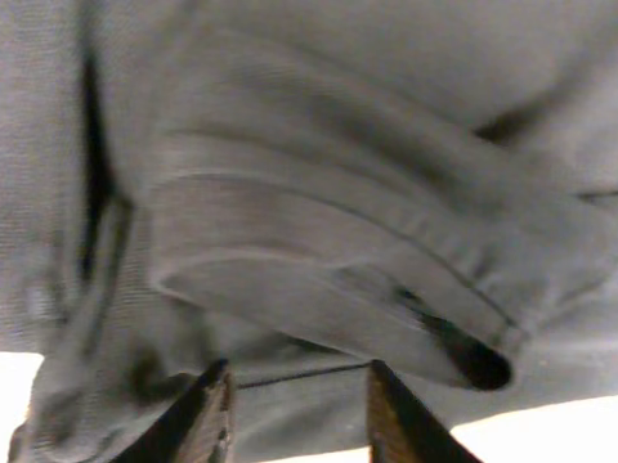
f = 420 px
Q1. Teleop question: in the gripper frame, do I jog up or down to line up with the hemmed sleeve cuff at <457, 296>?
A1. It's down.

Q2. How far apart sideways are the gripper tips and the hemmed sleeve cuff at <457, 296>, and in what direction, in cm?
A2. About 6.3 centimetres right.

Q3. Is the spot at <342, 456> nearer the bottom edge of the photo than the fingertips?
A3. Yep.

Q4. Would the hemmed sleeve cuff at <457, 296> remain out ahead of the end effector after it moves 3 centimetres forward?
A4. Yep

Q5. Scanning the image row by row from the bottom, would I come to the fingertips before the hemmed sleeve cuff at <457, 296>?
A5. Yep.

